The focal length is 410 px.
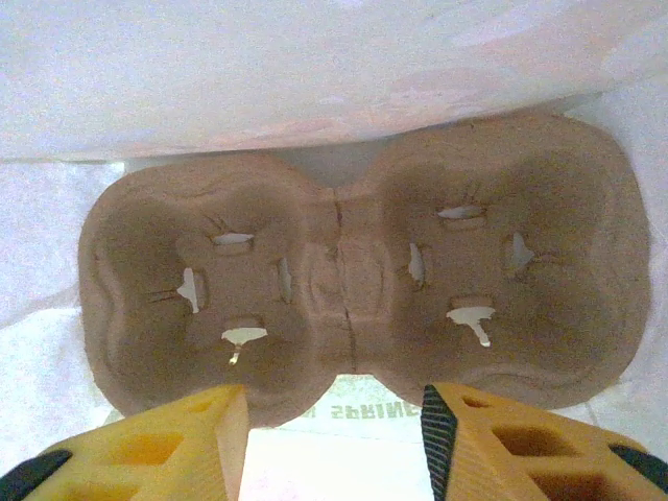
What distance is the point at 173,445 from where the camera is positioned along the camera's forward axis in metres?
0.070

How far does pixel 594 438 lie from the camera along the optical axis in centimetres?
6.4

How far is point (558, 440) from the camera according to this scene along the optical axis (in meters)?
0.065

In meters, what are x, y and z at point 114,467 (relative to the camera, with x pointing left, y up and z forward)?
(0.031, -0.031, 0.059)

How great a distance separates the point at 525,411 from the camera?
7.3 centimetres

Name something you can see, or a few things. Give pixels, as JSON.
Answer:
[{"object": "cup tray", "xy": [355, 261]}]

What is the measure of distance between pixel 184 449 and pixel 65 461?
17 millimetres

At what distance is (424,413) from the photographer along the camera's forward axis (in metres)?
0.091

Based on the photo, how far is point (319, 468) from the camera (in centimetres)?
22.5

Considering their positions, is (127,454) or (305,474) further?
(305,474)

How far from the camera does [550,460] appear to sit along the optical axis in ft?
0.192

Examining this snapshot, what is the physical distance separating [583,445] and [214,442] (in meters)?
0.059

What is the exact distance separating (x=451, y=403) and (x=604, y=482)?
2.6 cm

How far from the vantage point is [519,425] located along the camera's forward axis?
0.229 feet

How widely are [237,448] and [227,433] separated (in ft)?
0.035

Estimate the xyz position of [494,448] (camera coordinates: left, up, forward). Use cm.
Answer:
(-2.5, -3.0, 6.2)
